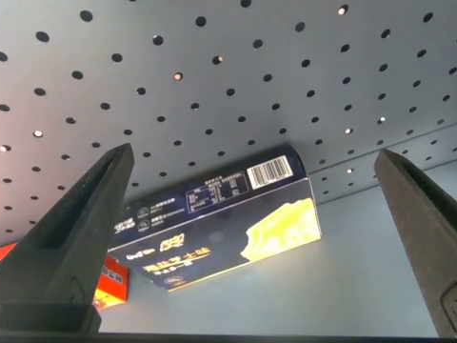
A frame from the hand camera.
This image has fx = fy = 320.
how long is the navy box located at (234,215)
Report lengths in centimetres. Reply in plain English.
At full length, the navy box located at (234,215) measures close to 15.6 centimetres.
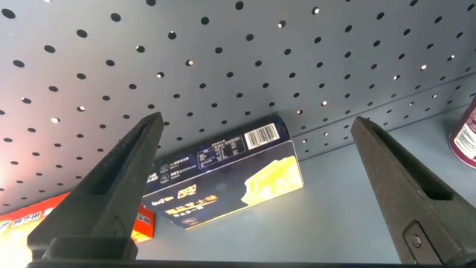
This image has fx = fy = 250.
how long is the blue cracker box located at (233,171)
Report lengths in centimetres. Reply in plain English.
At full length, the blue cracker box located at (233,171) measures close to 15.7 centimetres.
